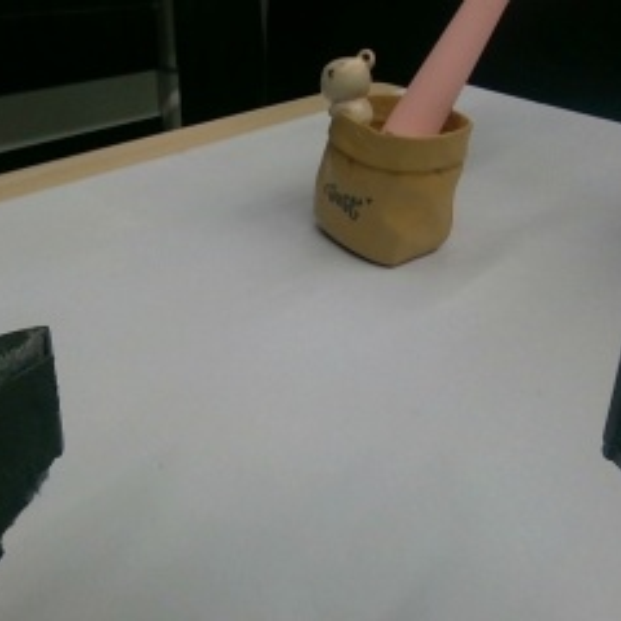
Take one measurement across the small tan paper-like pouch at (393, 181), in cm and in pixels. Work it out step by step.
Physical size ≈ 7.6 cm
Edges: (321, 163), (451, 196)
Size in the image = sqrt((451 - 321)^2 + (196 - 163)^2) = 134 px
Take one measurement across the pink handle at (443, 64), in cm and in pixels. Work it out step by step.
Physical size ≈ 2.4 cm
Edges: (430, 56), (467, 80)
Size in the image = sqrt((467 - 430)^2 + (80 - 56)^2) = 44 px
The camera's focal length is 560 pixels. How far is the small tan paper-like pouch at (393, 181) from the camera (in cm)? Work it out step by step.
Depth = focal length * physical size / size in the image = 560 * 7.6 / 134 = 31.8 cm
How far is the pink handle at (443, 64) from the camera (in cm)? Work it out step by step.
Depth = focal length * physical size / size in the image = 560 * 2.4 / 44 = 30.5 cm
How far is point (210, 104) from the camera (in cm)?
213.8
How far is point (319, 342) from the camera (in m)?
0.270
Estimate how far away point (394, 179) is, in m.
0.293
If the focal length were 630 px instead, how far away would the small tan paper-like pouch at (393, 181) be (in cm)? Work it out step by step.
Depth = focal length * physical size / size in the image = 630 * 7.6 / 134 = 35.7 cm
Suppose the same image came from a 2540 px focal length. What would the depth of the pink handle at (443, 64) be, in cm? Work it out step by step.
Depth = focal length * physical size / size in the image = 2540 * 2.4 / 44 = 138.5 cm
